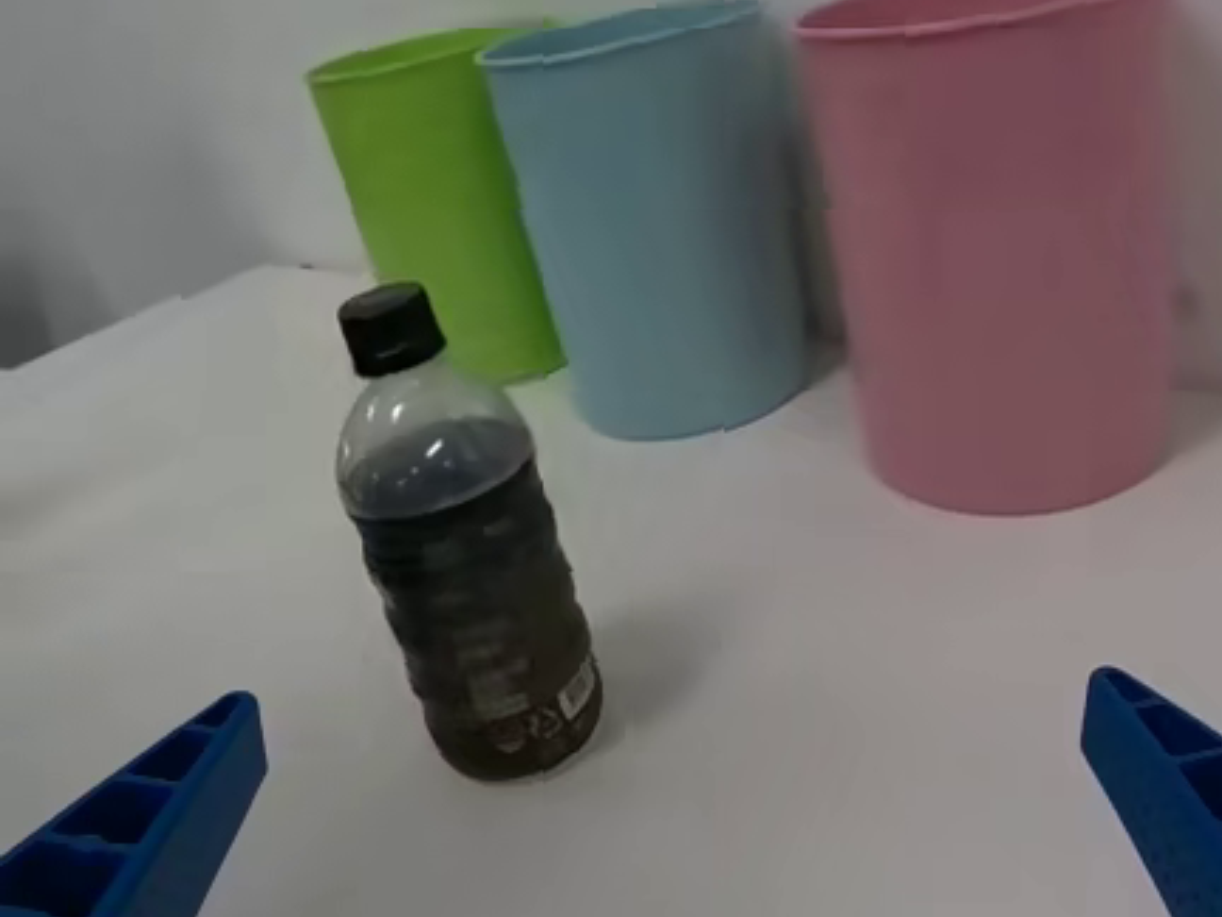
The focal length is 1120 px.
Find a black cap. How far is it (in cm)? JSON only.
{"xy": [380, 329], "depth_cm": 35.4}
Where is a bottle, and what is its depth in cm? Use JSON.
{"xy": [451, 508], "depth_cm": 36.2}
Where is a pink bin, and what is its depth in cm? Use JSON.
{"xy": [1002, 193], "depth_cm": 44.7}
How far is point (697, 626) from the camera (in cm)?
48.0
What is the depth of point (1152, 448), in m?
0.520
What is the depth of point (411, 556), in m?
0.368
